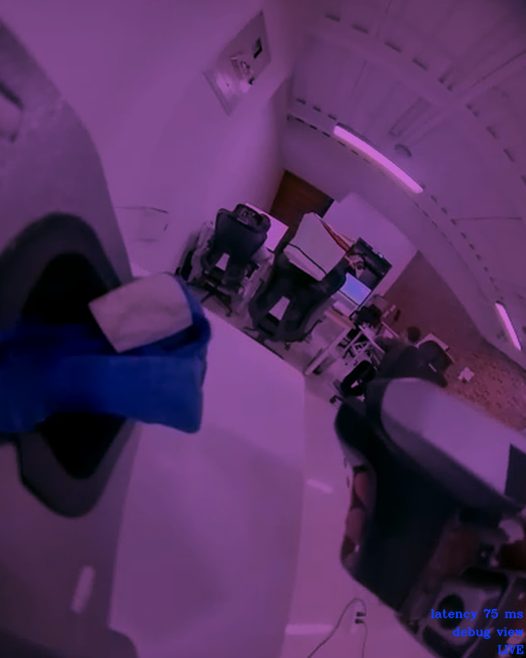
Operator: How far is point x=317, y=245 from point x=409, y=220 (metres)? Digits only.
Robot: 2.86
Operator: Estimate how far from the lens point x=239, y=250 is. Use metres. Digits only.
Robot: 1.86
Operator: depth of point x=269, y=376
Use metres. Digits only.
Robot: 0.36
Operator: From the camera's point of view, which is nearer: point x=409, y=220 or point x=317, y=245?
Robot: point x=317, y=245
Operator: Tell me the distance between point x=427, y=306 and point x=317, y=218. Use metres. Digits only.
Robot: 5.30
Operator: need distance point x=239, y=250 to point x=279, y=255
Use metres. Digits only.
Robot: 0.62
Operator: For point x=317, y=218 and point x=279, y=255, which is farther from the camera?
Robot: point x=279, y=255
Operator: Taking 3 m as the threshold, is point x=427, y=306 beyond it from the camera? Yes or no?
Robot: Yes
